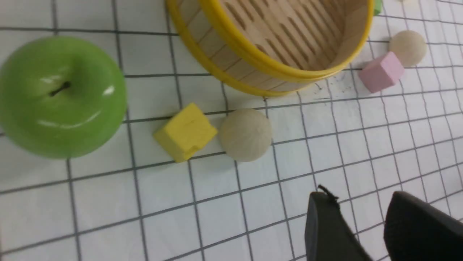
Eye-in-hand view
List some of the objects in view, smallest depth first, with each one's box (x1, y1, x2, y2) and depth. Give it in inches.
- green apple: [0, 36, 127, 158], 7.7 in
- yellow cube: [153, 103, 217, 163], 10.5 in
- beige round object: [219, 109, 272, 162], 11.7 in
- round wooden basket: [166, 0, 374, 96], 12.7 in
- pink cube: [358, 51, 405, 93], 16.0 in
- beige round object: [389, 30, 427, 67], 17.5 in

